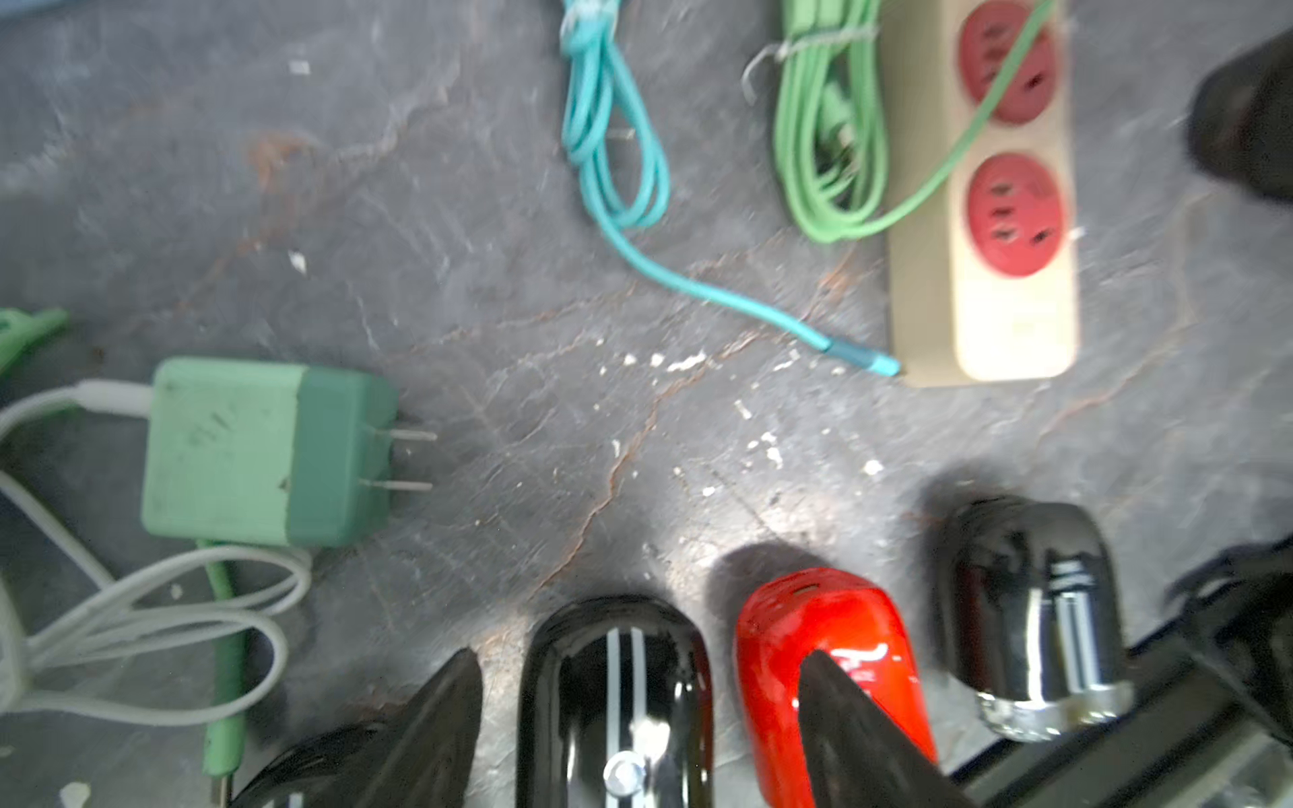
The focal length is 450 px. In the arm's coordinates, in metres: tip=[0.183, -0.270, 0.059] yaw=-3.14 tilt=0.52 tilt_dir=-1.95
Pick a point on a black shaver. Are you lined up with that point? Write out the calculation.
Black shaver: pixel (617, 701)
Going straight down, the gripper lands at: (617, 597)
Offset right in the image ≈ -0.002 m
Offset up in the image ≈ -0.021 m
Image right, in the arm's axes = (cos(yaw), sin(yaw)) = (cos(-3.14), sin(-3.14)) = (-1.000, -0.002)
Image up, in the arm's axes = (-sin(yaw), cos(yaw)) = (0.002, -1.000)
Move = offset right * image right + offset up * image up = -0.002 * (-1.000, -0.002) + (-0.021) * (0.002, -1.000) = (0.002, 0.021) m
New position = tip + move = (0.183, -0.270) + (0.002, 0.021) = (0.185, -0.249) m
Length of the move = sqrt(0.002^2 + 0.021^2) = 0.021 m
Lined up (within 0.02 m)? 0.021 >= 0.02, so no
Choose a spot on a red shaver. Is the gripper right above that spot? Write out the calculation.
Red shaver: pixel (825, 629)
Going straight down, the gripper lands at: (617, 597)
Offset right in the image ≈ 0.059 m
Offset up in the image ≈ -0.009 m
Image right, in the arm's axes = (cos(yaw), sin(yaw)) = (cos(-3.14), sin(-3.14)) = (-1.000, -0.002)
Image up, in the arm's axes = (-sin(yaw), cos(yaw)) = (0.002, -1.000)
Move = offset right * image right + offset up * image up = 0.059 * (-1.000, -0.002) + (-0.009) * (0.002, -1.000) = (-0.059, 0.009) m
New position = tip + move = (0.183, -0.270) + (-0.059, 0.009) = (0.124, -0.261) m
Length of the move = sqrt((-0.059)^2 + 0.009^2) = 0.060 m
Lined up (within 0.02 m)? 0.060 >= 0.02, so no
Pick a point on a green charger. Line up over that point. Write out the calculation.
Green charger: pixel (264, 451)
Going straight down, the gripper lands at: (617, 597)
Offset right in the image ≈ -0.084 m
Offset up in the image ≈ 0.042 m
Image right, in the arm's axes = (cos(yaw), sin(yaw)) = (cos(-3.14), sin(-3.14)) = (-1.000, -0.002)
Image up, in the arm's axes = (-sin(yaw), cos(yaw)) = (0.002, -1.000)
Move = offset right * image right + offset up * image up = -0.084 * (-1.000, -0.002) + 0.042 * (0.002, -1.000) = (0.084, -0.042) m
New position = tip + move = (0.183, -0.270) + (0.084, -0.042) = (0.267, -0.312) m
Length of the move = sqrt(0.084^2 + (-0.042)^2) = 0.094 m
Already lined up (within 0.02 m)? 0.094 >= 0.02, so no
